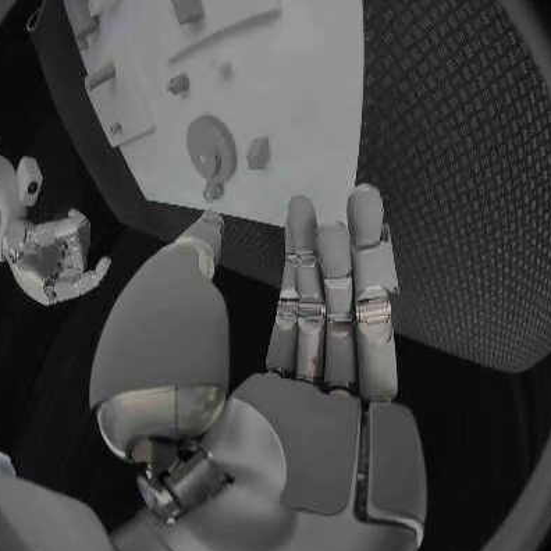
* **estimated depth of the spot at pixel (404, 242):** 15.6 centimeters
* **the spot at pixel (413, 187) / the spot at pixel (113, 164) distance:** 52.1 centimeters
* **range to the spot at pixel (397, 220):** 14.7 centimeters
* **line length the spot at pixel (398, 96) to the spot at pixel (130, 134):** 31.4 centimeters
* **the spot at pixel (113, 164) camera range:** 29.0 centimeters
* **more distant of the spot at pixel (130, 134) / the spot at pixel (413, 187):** The spot at pixel (130, 134)
